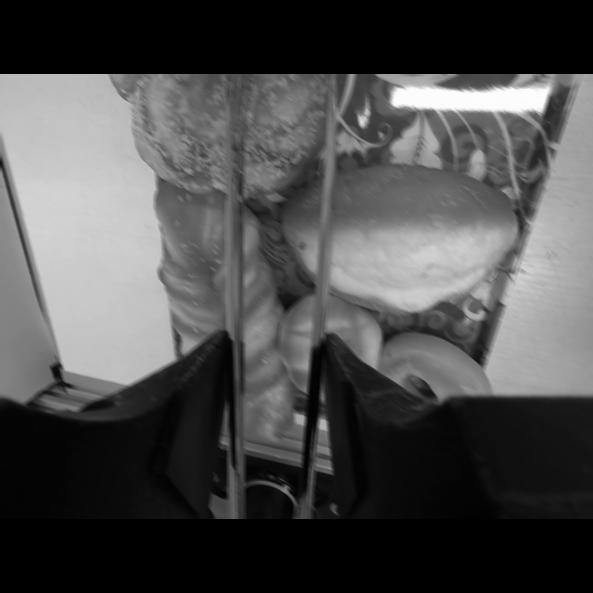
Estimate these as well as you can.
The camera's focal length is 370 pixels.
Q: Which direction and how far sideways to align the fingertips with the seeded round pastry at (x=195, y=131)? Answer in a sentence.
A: Laterally, the seeded round pastry at (x=195, y=131) lies away from the gripper tips by 4.5 centimetres left.
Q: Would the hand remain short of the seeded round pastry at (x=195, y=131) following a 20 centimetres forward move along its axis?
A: Nope.
